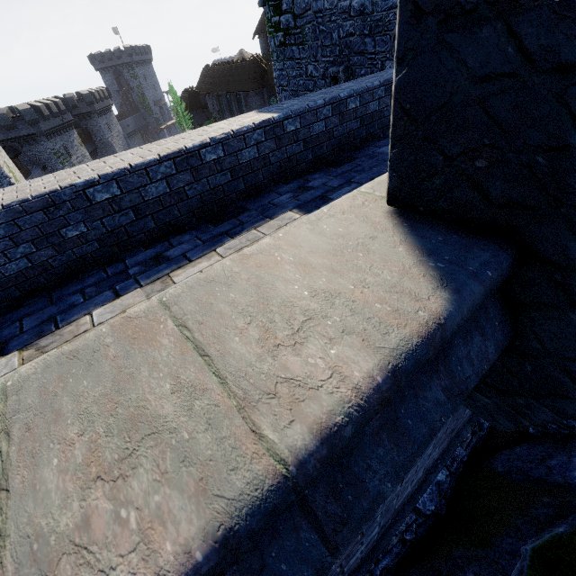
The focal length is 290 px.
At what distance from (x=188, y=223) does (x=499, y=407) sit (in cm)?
419

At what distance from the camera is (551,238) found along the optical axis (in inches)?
43.5

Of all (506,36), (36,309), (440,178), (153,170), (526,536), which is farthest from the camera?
(526,536)

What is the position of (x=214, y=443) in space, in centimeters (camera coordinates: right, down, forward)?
(-19, 41, 77)

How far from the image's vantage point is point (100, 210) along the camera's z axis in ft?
11.8

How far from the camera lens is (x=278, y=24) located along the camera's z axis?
11062 millimetres

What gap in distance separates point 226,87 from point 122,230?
50.4m

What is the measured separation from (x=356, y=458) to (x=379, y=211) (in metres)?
1.20

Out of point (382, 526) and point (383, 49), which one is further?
point (383, 49)

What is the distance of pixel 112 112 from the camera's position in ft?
201

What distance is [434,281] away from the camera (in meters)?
1.10

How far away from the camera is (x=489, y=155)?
112cm

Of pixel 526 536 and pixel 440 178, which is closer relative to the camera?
pixel 440 178

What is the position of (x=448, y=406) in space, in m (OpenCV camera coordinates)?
(0.64, 0.47, 1.15)

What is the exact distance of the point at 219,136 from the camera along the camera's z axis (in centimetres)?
413

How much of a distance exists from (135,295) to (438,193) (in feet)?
10.0

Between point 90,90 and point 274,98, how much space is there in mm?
37089

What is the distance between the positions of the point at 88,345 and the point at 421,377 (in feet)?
4.28

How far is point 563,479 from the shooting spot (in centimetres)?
873

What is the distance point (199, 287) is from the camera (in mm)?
1317

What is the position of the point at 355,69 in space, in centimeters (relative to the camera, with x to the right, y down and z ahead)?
(224, -729, 962)

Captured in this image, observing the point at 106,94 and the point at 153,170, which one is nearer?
the point at 153,170

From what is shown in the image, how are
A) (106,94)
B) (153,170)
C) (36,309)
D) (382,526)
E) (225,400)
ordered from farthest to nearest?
1. (106,94)
2. (153,170)
3. (36,309)
4. (382,526)
5. (225,400)
